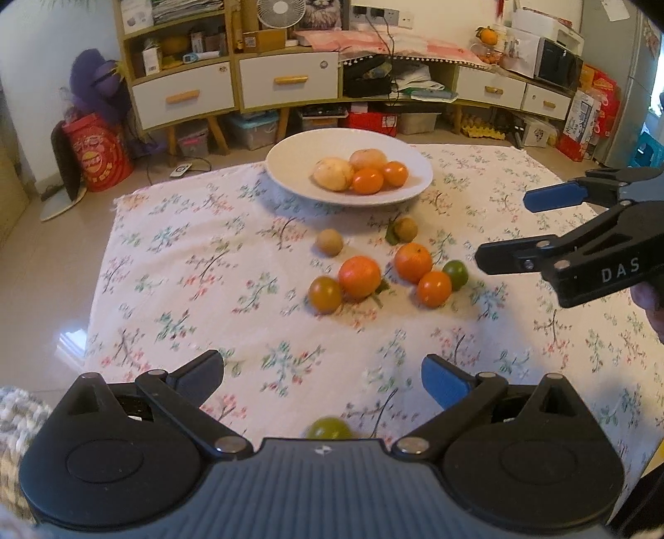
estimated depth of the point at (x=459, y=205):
37.4 cm
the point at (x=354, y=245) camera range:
32.8 cm
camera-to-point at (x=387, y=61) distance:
95.2 cm
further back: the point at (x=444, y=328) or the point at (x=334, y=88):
The point at (x=334, y=88)
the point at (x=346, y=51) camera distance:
89.7 cm
